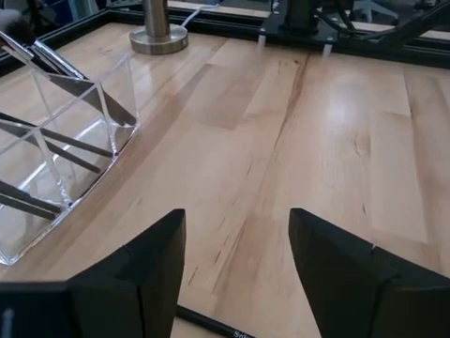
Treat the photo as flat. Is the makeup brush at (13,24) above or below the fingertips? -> The makeup brush at (13,24) appears above the fingertips in the photo.
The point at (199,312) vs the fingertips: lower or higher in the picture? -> The point at (199,312) is lower in the picture.
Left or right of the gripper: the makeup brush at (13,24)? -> Left, judging by the image.
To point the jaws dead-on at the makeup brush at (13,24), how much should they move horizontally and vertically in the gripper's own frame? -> Move the gripper 0.154 meters to the left and 0.081 meters up.
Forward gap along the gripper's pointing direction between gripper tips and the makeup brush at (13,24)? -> Still 0.143 meters.
